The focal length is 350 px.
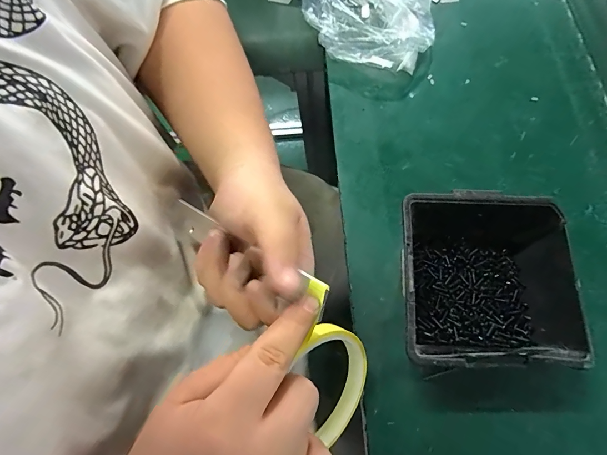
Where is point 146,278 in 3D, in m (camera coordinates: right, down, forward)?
(-0.105, 0.035, 0.251)

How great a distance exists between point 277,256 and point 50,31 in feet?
0.551

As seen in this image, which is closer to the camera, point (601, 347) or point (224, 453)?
point (224, 453)

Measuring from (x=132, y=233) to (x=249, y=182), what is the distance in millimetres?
83

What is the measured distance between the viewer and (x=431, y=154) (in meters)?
0.335

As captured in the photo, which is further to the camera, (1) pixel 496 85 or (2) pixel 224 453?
(1) pixel 496 85

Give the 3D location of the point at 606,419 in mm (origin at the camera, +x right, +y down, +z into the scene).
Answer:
(231, 146, 249)

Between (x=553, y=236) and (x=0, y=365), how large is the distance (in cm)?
35.2

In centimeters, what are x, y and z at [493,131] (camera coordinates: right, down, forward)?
(19.1, -9.7, 33.8)

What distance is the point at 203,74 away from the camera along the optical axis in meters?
0.273

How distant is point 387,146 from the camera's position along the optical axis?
13.42 inches

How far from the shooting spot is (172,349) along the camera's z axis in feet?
0.829

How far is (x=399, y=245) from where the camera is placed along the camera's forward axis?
30.9cm

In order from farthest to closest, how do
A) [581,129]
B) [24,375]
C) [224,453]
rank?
1. [581,129]
2. [24,375]
3. [224,453]

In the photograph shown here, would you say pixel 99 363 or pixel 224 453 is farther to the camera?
pixel 99 363

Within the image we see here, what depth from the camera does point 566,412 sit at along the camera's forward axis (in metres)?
0.253

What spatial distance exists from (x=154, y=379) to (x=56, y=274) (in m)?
0.090

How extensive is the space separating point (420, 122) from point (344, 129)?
7.7cm

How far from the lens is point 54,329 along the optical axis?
197mm

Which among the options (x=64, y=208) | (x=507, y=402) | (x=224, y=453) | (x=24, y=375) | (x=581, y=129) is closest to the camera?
(x=224, y=453)

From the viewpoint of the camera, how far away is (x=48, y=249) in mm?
203

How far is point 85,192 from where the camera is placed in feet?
0.681

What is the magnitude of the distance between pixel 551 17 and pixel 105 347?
538 mm
